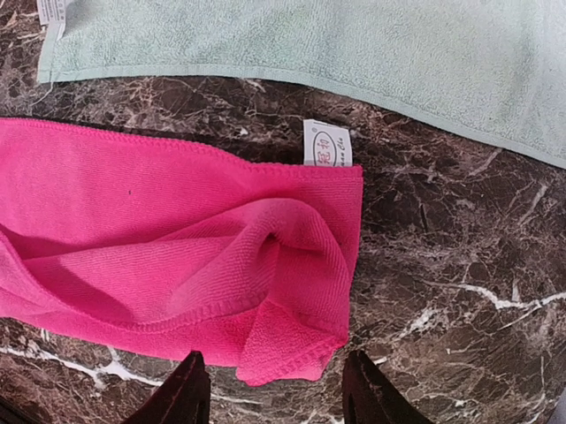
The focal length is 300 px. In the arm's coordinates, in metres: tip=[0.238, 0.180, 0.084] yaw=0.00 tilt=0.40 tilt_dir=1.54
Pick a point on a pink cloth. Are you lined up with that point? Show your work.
Pink cloth: pixel (160, 247)
Going straight down, the gripper lands at: (275, 318)
Gap right in the picture ≈ -0.055 m
Gap up in the picture ≈ 0.033 m
Picture right, in the arm's axes = (cos(yaw), sin(yaw)) = (cos(0.00), sin(0.00)) = (1.000, 0.000)
Picture up, in the arm's axes = (-sin(yaw), cos(yaw)) = (0.000, 1.000)
Move = gap right × picture right + gap up × picture up = -0.055 × (1.000, 0.000) + 0.033 × (0.000, 1.000) = (-0.055, 0.033) m
Target = tip + move = (0.238, 0.180) + (-0.055, 0.033) = (0.183, 0.213) m
Distance to move = √((-0.055)² + 0.033²) = 0.064 m
Lined up (within 0.02 m)? 0.064 ≥ 0.02, so no
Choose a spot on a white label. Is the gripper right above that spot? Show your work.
White label: pixel (327, 141)
Going straight down, the gripper lands at: (275, 318)
Gap right in the picture ≈ 0.028 m
Gap up in the picture ≈ 0.086 m
Picture right, in the arm's axes = (cos(yaw), sin(yaw)) = (cos(0.00), sin(0.00)) = (1.000, 0.000)
Picture up, in the arm's axes = (-sin(yaw), cos(yaw)) = (0.000, 1.000)
Move = gap right × picture right + gap up × picture up = 0.028 × (1.000, 0.000) + 0.086 × (0.000, 1.000) = (0.028, 0.086) m
Target = tip + move = (0.238, 0.180) + (0.028, 0.086) = (0.266, 0.266) m
Distance to move = √(0.028² + 0.086²) = 0.090 m
Lined up (within 0.02 m)? 0.090 ≥ 0.02, so no
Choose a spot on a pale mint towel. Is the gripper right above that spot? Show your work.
Pale mint towel: pixel (474, 68)
Going straight down, the gripper lands at: (275, 318)
Gap right in the picture ≈ 0.130 m
Gap up in the picture ≈ 0.141 m
Picture right, in the arm's axes = (cos(yaw), sin(yaw)) = (cos(0.00), sin(0.00)) = (1.000, 0.000)
Picture up, in the arm's axes = (-sin(yaw), cos(yaw)) = (0.000, 1.000)
Move = gap right × picture right + gap up × picture up = 0.130 × (1.000, 0.000) + 0.141 × (0.000, 1.000) = (0.130, 0.141) m
Target = tip + move = (0.238, 0.180) + (0.130, 0.141) = (0.368, 0.321) m
Distance to move = √(0.130² + 0.141²) = 0.192 m
Lined up (within 0.02 m)? 0.192 ≥ 0.02, so no
